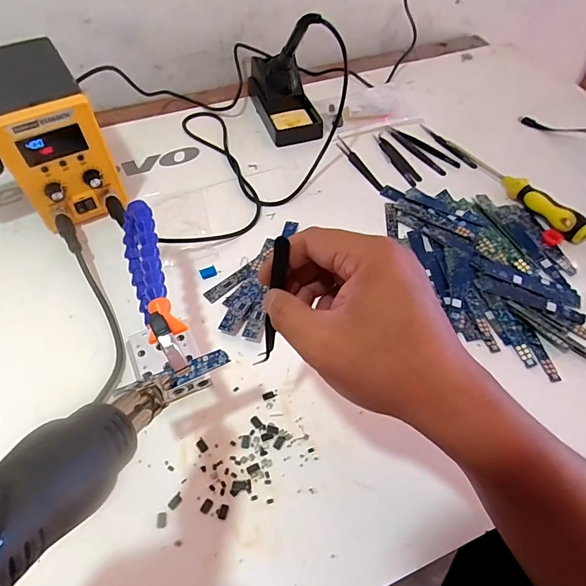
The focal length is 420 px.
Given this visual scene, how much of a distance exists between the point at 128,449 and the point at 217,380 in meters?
0.192

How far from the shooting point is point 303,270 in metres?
0.274

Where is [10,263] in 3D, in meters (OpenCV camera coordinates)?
(-0.303, -0.032, 0.453)

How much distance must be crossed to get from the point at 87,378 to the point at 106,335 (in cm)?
4.2

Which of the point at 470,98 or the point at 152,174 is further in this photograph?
the point at 470,98

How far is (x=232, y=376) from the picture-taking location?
15.10 inches

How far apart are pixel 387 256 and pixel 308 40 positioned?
0.640 meters

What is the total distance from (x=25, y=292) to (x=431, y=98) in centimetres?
61.1

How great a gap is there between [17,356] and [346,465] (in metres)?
0.312

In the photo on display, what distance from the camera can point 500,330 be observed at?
0.407 meters

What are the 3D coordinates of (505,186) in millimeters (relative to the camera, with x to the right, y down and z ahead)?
(259, -129, 516)

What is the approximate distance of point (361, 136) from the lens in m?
0.591

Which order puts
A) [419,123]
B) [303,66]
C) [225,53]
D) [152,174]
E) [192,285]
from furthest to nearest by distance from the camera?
[303,66] > [225,53] > [419,123] > [152,174] > [192,285]

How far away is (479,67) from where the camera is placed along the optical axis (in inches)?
27.02

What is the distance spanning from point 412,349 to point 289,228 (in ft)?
1.005

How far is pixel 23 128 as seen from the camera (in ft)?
1.283

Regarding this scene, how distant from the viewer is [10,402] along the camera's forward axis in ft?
1.191

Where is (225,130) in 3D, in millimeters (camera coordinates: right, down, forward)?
(-95, -229, 597)

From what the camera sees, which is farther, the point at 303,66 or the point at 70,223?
the point at 303,66

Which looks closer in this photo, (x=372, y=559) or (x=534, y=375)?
(x=372, y=559)

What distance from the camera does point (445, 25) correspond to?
780 mm

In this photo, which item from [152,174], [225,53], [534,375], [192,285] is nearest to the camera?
[534,375]

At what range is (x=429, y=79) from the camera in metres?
0.672
